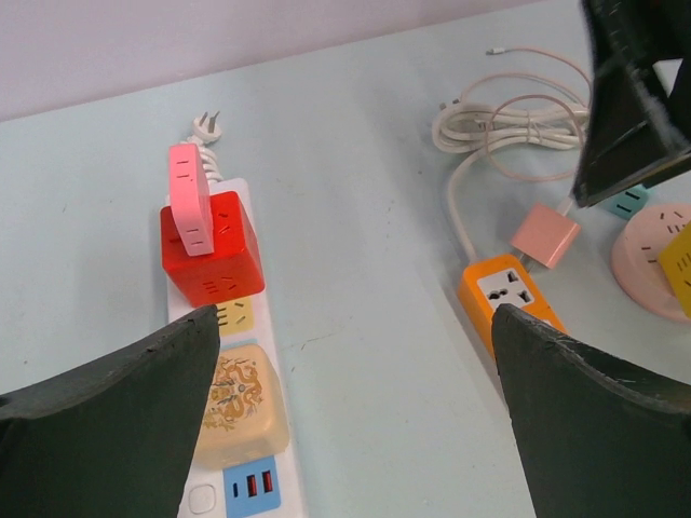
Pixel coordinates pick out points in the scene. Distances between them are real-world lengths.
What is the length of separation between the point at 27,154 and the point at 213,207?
32.8 centimetres

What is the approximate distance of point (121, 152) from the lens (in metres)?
0.519

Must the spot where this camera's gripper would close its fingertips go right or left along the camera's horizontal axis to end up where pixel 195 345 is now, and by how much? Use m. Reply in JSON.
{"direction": "left", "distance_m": 0.044}

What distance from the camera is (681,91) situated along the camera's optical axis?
228mm

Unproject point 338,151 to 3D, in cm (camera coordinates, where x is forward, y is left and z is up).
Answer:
(49.5, 0.7, 11.4)

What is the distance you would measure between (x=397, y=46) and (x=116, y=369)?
1.925 feet

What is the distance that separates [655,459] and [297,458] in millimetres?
282

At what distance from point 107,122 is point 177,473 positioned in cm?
53.9

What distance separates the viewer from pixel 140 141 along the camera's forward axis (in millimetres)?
527

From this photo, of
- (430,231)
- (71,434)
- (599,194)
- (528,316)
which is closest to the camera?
(71,434)

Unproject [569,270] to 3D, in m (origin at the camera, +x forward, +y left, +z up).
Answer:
(0.394, -0.193, -0.010)

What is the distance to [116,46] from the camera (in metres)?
0.540

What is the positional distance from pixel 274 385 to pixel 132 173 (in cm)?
33.0

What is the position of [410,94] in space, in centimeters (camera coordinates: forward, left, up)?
(53.7, -7.6, 19.1)

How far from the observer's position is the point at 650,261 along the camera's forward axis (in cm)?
35.9

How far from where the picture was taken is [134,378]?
3.77 inches

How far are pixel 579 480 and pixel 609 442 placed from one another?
0.016 metres

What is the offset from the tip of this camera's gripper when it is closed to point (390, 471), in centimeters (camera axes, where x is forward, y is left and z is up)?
(16.9, -2.8, -12.7)

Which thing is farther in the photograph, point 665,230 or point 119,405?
point 665,230

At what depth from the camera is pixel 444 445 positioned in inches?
12.79

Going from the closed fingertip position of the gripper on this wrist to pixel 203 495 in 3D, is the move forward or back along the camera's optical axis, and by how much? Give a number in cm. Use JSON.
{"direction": "forward", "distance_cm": 14.3}

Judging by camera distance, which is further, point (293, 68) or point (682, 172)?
point (293, 68)

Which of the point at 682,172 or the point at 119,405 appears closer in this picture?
the point at 119,405

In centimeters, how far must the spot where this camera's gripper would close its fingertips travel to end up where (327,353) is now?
22.9

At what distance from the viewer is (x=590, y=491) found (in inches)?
3.30

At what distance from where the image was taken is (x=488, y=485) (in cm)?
30.9

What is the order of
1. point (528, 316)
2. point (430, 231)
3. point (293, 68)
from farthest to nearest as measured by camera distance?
1. point (293, 68)
2. point (430, 231)
3. point (528, 316)
